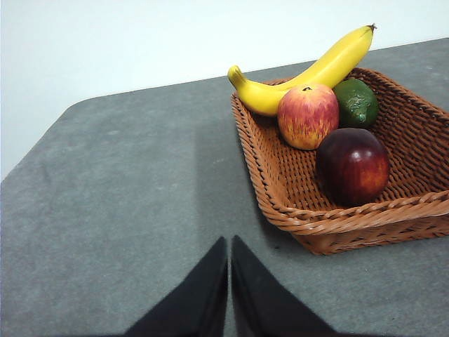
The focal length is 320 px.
Would you say the red-and-yellow apple located at <307, 109> is narrower than 150 mm?
a: No b: Yes
b
In the frame, is the banana located at <261, 97> to the right or to the left of the green fruit located at <358, 101>?
a: left b: right
a
To reach the red-and-yellow apple located at <307, 109>, does the brown wicker basket located at <410, 210> need to go left or right, judging by the image?
a: left b: right
a
